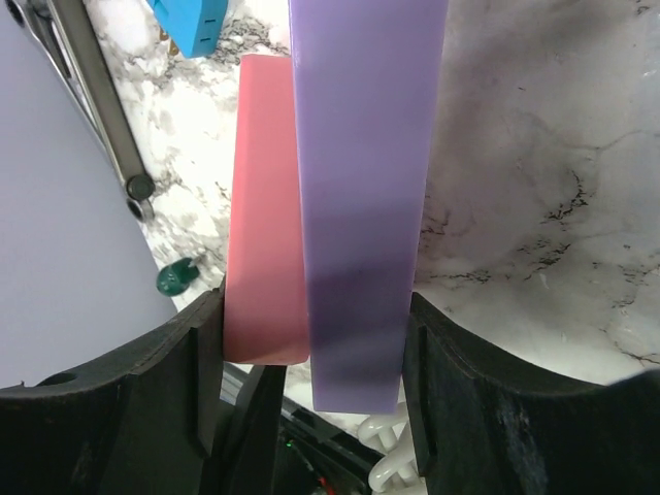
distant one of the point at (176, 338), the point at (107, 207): The point at (107, 207)
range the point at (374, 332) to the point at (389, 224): 38 millimeters
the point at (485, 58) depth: 135 millimeters
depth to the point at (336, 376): 135 millimeters
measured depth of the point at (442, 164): 164 millimeters
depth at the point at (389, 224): 104 millimeters
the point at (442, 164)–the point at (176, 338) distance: 119 millimeters
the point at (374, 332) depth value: 124 millimeters
